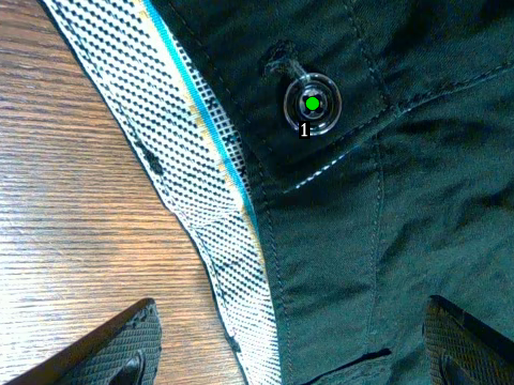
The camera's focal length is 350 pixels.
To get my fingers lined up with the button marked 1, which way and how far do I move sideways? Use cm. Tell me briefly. Just about 0.6 cm to the right.
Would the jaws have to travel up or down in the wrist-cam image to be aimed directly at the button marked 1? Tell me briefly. Up, toward the button marked 1.
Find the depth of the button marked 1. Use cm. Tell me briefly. Roughly 10.4 cm from the viewpoint.
